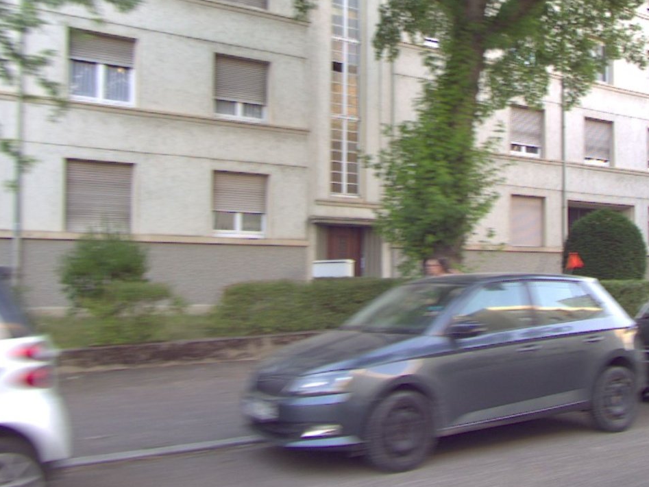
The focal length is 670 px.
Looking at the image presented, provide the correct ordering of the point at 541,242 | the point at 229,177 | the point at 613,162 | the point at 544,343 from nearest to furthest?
1. the point at 544,343
2. the point at 229,177
3. the point at 541,242
4. the point at 613,162

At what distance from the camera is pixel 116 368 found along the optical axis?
31.0ft

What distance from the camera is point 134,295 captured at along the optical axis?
9.98 m

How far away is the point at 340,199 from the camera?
1978 centimetres

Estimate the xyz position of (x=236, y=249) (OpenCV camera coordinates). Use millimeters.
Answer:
(-2325, 148, 18203)

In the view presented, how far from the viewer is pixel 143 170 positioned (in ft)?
56.4

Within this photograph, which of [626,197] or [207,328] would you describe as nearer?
[207,328]

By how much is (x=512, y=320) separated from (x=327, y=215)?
13542mm

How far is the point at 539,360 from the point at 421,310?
3.51 feet

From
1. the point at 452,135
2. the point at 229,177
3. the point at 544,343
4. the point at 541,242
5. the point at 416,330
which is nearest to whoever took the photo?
the point at 416,330

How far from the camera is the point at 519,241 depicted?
22.8 meters

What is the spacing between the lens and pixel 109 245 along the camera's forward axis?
12.5 m

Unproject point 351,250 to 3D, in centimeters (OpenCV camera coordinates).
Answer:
(85, 19, 2051)

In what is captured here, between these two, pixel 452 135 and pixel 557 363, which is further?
pixel 452 135

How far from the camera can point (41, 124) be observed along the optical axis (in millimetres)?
16141

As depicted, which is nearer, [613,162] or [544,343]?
[544,343]

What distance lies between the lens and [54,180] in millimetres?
16259

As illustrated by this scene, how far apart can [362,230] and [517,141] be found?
22.7 ft

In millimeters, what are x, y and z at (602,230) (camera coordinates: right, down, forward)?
(6982, -331, 16560)

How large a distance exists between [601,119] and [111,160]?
1790 centimetres

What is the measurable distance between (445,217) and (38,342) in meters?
7.59

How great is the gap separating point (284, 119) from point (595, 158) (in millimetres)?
12862

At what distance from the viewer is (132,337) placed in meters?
9.93
